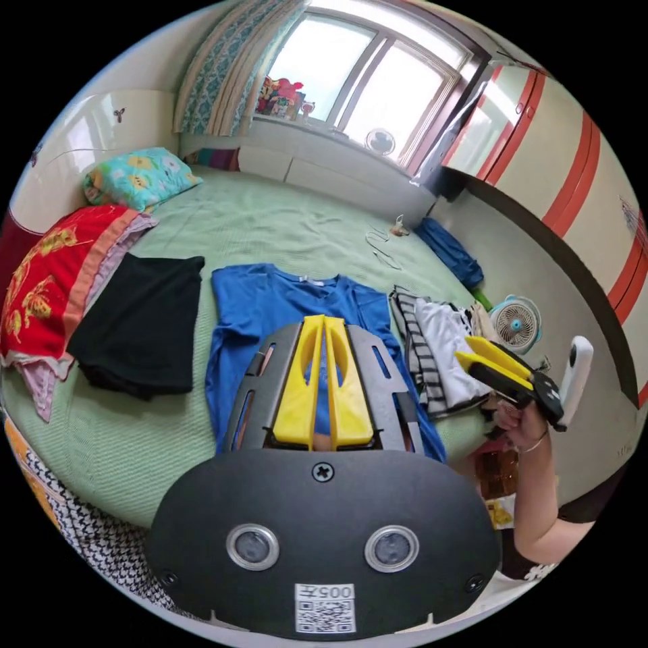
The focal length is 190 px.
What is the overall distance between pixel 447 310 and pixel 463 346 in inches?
6.05

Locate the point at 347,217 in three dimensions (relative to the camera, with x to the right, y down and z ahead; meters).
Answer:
(0.149, -0.791, 1.199)

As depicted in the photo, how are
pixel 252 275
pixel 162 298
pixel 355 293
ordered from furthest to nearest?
1. pixel 355 293
2. pixel 252 275
3. pixel 162 298

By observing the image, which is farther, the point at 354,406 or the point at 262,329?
the point at 262,329

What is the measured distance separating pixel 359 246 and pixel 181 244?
80.8 centimetres

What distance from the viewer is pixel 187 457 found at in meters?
0.23

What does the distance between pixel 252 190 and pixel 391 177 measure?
1276 millimetres

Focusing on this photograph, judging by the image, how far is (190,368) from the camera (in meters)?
0.28

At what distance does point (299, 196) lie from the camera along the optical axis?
1.15 m

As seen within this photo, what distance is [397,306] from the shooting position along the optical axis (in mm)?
641

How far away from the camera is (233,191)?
0.86 meters

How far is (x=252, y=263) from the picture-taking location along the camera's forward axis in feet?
1.74

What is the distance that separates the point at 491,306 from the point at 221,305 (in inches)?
72.72

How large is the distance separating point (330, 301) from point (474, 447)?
0.72 metres

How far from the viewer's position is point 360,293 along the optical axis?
0.62 m

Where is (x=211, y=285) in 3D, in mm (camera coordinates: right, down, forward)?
(-295, -112, 427)

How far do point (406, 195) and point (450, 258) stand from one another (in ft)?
2.58

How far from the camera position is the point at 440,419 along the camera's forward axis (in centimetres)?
44.0

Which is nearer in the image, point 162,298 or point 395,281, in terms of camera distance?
point 162,298

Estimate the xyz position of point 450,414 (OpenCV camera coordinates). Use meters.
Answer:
(0.365, 0.251, 0.456)

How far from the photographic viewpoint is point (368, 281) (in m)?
0.71

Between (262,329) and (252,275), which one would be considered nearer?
(262,329)

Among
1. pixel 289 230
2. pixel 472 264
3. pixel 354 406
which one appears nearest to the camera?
pixel 354 406
